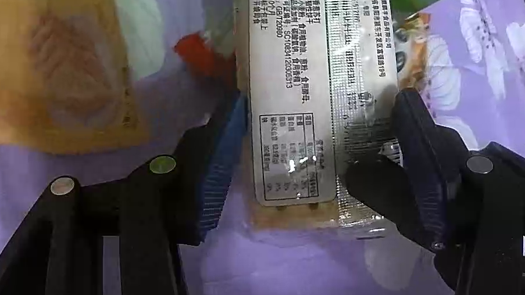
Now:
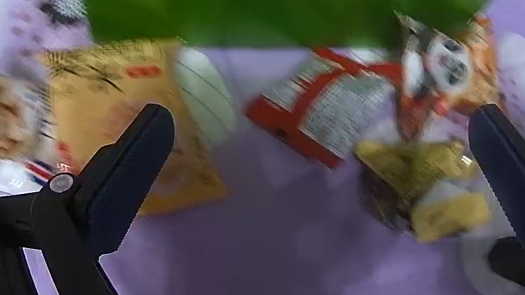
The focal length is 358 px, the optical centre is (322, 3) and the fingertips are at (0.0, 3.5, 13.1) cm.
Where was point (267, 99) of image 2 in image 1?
[202, 39]
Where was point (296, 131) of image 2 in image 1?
[228, 83]
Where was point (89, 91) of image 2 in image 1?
out of view
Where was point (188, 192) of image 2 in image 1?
[105, 133]
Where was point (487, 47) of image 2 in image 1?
[423, 44]
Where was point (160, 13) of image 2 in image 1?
out of view
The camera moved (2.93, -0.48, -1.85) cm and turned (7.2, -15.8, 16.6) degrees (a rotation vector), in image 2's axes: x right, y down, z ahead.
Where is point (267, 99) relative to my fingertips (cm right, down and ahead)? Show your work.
Match in image 1: (202, 39)
Lens distortion: small
With the camera's turn undone = (202, 39) rotated by (-7.2, 15.8, -16.6) degrees = (323, 100)
Parallax in x = 323 - 267 = 56 px
Pixels from centre = 323 - 322 = 1 px
Depth = (focal length × move right - pixels from centre × move ahead) / parallax = (358 × 2.93 - 1 × (-1.85)) / 56 = (1048.94 - (-1.85)) / 56 = 1050.79 / 56 = 18.8 cm
Right of the camera ≈ -3.0 cm
Down from the camera ≈ 5.2 cm
Offset = (right, down, depth) - fingertips = (-3.0, 5.2, 18.8) - (0.0, 3.5, 13.1) = (-3.0, 1.7, 5.7) cm
Between the fingers? no
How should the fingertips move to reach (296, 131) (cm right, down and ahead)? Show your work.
Match in image 1: (228, 83)
Lens distortion: small
With the camera's turn undone = (228, 83) rotated by (-7.2, 15.8, -16.6) degrees = (359, 139)
Parallax in x = 359 - 296 = 63 px
Pixels from centre = 359 - 322 = 37 px
Depth = (focal length × move right - pixels from centre × move ahead) / parallax = (358 × 2.93 - 37 × (-1.85)) / 63 = (1048.94 - (-68.45)) / 63 = 1117.39 / 63 = 17.7 cm
Right of the camera ≈ -1.3 cm
Down from the camera ≈ 6.7 cm
Offset = (right, down, depth) - fingertips = (-1.3, 6.7, 17.7) - (0.0, 3.5, 13.1) = (-1.3, 3.2, 4.6) cm
Between the fingers? no
